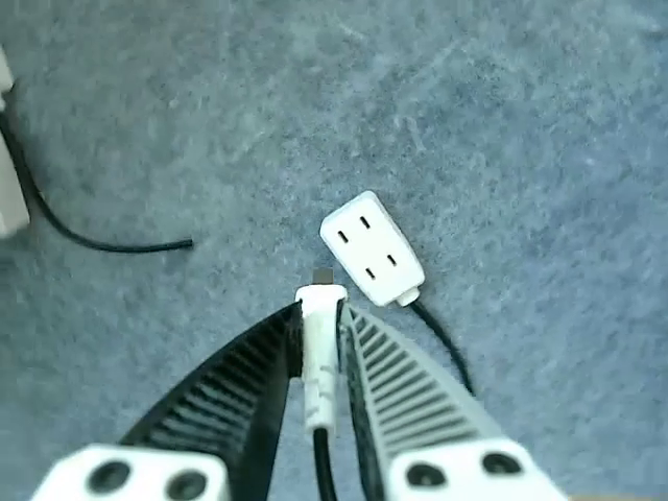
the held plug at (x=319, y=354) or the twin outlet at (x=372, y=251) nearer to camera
the held plug
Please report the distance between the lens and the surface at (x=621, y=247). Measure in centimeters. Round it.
22cm
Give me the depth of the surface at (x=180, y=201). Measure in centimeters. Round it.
24cm
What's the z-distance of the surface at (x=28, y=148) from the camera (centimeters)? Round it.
24cm
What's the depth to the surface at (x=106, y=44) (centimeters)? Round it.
23cm
